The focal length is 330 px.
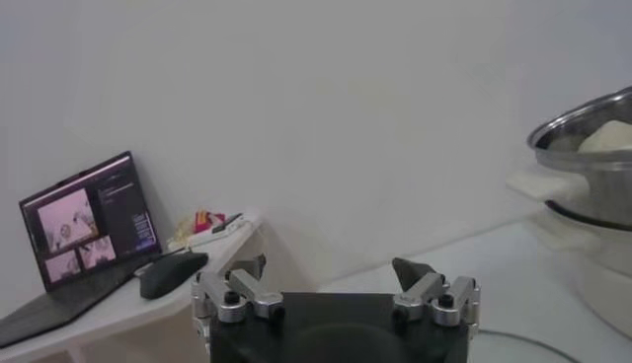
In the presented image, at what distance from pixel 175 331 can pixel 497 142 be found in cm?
87.0

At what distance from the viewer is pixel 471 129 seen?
0.636m

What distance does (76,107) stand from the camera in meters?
0.746

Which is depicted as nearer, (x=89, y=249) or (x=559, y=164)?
(x=559, y=164)

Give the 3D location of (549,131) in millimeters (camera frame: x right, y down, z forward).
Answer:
(306, -68, 425)

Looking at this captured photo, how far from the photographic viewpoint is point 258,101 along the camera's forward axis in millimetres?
684

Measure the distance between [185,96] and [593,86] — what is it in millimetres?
800

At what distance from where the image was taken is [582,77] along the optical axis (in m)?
0.587

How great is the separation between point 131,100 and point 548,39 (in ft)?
2.796

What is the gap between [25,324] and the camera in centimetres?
58.7

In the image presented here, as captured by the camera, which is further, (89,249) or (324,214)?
(89,249)

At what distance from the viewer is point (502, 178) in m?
0.645

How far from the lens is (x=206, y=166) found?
2.392 feet

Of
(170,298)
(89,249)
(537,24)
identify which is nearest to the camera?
(170,298)

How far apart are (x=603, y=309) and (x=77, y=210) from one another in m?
0.991

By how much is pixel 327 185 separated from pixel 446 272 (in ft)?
0.944

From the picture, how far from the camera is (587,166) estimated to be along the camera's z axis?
29.7 centimetres

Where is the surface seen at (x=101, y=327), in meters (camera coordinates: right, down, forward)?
(-0.295, 0.198, 0.438)

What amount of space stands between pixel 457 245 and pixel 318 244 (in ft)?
0.959

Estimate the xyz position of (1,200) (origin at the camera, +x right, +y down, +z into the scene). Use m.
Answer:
(-0.807, 0.045, 0.821)

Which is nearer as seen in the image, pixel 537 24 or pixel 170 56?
pixel 537 24

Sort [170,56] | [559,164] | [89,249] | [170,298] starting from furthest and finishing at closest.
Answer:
1. [89,249]
2. [170,56]
3. [170,298]
4. [559,164]

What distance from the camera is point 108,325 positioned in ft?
1.427
